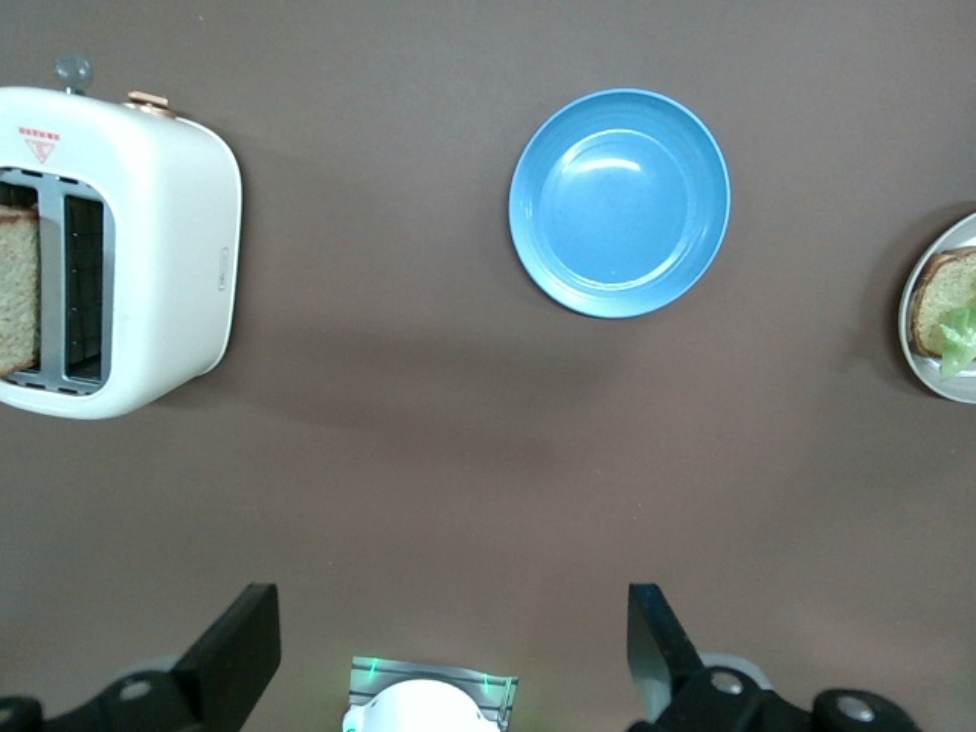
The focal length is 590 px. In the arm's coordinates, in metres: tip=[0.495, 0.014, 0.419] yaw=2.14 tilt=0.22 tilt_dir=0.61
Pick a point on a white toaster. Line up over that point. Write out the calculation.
White toaster: at (133, 186)
Going straight down, the gripper lands at: (477, 303)
Error right in the image ~ -0.221 m
Error up in the image ~ 0.114 m
Image right, in the arm's axes = (cos(yaw), sin(yaw)) = (cos(2.14), sin(2.14)) = (-0.539, 0.842)
Image up, in the arm's axes = (-sin(yaw), cos(yaw)) = (-0.842, -0.539)
Move = error right * image right + error up * image up = -0.221 * (-0.539, 0.842) + 0.114 * (-0.842, -0.539) = (0.023, -0.248) m
Goal = tip + move = (0.495, 0.014) + (0.023, -0.248) = (0.518, -0.234) m
Length of the move = sqrt(0.023**2 + (-0.248)**2) = 0.249 m
Already lined up (within 0.02 m)? 0.249 >= 0.02, so no
